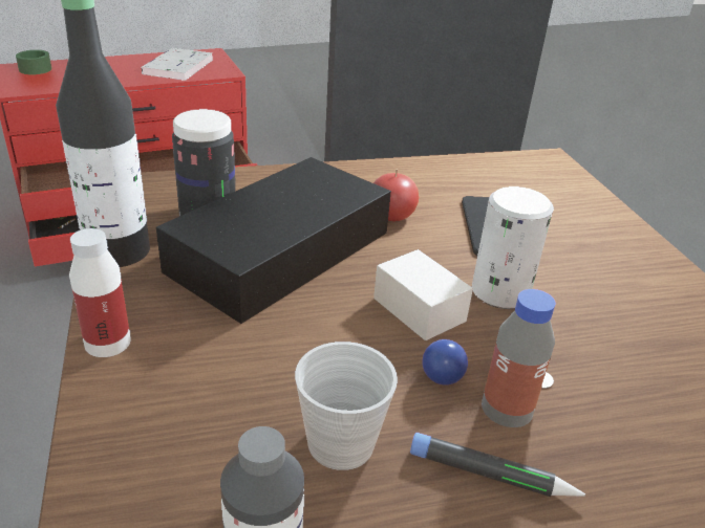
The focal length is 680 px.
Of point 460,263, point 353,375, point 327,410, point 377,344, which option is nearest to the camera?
point 327,410

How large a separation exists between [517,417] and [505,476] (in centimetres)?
6.9

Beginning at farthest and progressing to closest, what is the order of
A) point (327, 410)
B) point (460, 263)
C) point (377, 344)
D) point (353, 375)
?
point (460, 263) > point (377, 344) > point (353, 375) > point (327, 410)

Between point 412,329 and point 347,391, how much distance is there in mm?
148

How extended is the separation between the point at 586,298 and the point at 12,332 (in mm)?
1636

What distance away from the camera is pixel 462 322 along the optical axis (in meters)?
0.73

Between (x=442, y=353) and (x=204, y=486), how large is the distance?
24.1 centimetres

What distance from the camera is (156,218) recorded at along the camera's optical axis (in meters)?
0.87

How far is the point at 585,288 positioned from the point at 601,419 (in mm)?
211

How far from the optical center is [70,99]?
66.9 cm

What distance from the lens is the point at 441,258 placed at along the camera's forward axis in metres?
0.83

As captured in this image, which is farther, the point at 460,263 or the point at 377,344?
the point at 460,263

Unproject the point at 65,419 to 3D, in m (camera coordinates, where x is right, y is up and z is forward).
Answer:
(-0.252, -0.137, 0.585)

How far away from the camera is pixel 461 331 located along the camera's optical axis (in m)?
0.72

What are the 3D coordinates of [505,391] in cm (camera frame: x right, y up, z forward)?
(13.3, -11.1, 59.3)

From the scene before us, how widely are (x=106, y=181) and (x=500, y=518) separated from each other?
509mm

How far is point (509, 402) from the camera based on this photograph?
597mm

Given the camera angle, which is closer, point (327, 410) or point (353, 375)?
point (327, 410)

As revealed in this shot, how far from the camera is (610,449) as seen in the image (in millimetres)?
599

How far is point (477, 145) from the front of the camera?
2.88m

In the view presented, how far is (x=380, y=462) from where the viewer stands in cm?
57.0

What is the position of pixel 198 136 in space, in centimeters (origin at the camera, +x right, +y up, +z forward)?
(-17.9, 14.8, 78.0)
